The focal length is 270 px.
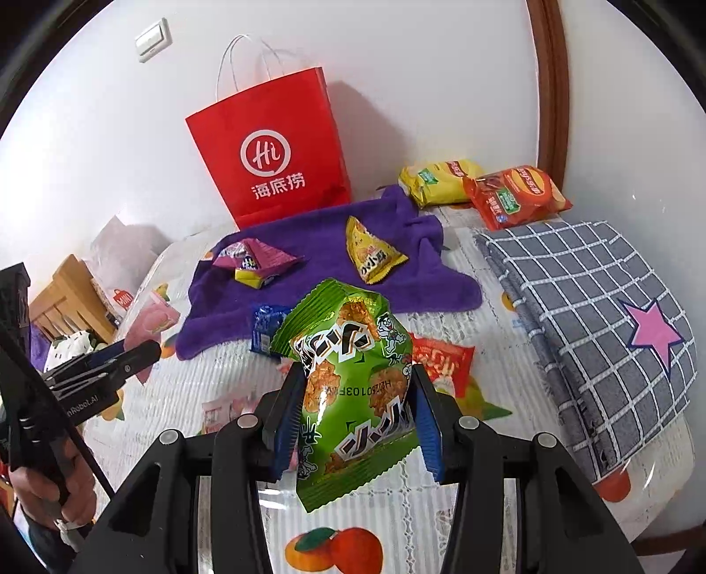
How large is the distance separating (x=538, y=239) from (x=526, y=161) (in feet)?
1.132

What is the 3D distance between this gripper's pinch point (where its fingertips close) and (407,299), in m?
0.174

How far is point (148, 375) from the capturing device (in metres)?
0.165

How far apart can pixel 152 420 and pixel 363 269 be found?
1.143ft

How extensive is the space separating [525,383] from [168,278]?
626 millimetres

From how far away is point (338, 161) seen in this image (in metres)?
0.398

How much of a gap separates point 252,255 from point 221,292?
0.277 feet

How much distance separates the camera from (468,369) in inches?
8.99

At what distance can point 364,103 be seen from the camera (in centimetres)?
41.8

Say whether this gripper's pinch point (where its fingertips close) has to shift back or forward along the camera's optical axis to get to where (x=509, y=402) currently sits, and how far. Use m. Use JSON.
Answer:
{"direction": "forward", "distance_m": 0.079}

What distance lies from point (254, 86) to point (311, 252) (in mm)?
281

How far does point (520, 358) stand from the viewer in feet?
0.770

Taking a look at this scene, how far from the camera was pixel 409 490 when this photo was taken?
17.7 cm

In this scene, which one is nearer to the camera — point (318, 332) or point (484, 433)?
point (484, 433)

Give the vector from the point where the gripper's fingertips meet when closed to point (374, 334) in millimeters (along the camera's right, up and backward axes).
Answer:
(5, 24, 29)

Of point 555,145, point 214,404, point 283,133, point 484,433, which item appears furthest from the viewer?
point 555,145

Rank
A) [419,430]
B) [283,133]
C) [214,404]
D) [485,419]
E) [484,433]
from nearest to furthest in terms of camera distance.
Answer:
[484,433]
[419,430]
[485,419]
[214,404]
[283,133]

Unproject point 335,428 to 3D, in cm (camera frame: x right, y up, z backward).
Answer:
(-0.8, -4.5, -8.8)

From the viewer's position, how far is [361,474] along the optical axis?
9.6cm

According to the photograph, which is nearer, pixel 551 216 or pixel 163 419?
pixel 163 419

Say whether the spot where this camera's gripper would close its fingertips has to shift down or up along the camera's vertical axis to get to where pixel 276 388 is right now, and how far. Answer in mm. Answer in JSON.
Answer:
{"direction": "down", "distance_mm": 57}

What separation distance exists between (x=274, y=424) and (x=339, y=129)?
53.2cm

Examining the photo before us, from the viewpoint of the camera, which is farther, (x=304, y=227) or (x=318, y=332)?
(x=304, y=227)

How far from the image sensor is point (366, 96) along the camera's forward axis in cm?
40.6

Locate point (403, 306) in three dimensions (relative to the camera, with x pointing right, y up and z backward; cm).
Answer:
(5.0, -0.7, -29.6)

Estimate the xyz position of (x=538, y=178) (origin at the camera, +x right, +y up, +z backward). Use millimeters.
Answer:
(312, 212, -359)

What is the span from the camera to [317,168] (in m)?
0.402
